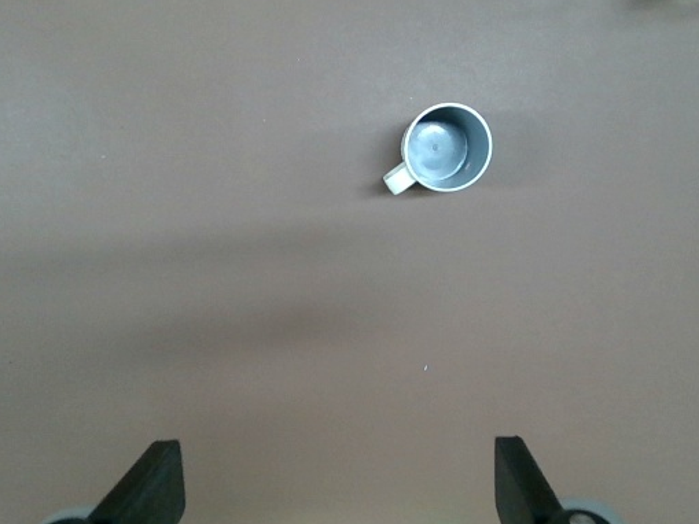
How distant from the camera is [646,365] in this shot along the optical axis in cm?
63.0

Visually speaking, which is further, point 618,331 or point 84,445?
point 84,445

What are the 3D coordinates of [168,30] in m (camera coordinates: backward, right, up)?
(-0.568, -0.192, 0.247)

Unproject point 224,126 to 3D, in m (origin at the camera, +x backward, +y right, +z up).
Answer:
(-0.588, -0.137, 0.149)

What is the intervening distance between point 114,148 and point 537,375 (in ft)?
1.827

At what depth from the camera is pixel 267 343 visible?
641 millimetres

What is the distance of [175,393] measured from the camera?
2.162 ft

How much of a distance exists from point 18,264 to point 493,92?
0.575 meters

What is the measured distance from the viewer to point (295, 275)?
0.621 meters

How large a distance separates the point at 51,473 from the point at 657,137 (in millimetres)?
835

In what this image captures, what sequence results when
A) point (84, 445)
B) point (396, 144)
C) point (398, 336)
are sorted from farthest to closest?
point (84, 445)
point (398, 336)
point (396, 144)

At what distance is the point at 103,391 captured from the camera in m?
0.662

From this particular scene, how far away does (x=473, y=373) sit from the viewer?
64.0 cm

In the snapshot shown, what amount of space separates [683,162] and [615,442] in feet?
1.152

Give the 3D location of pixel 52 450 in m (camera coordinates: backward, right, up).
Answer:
(-0.682, -0.370, -0.236)

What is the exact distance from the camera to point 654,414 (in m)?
0.643

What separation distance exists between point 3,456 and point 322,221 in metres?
0.501

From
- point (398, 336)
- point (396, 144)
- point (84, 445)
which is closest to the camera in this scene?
point (396, 144)

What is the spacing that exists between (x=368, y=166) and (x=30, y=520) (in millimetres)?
626

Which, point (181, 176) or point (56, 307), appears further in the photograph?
point (56, 307)

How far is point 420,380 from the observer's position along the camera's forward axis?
644mm

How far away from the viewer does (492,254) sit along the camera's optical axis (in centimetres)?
60.8
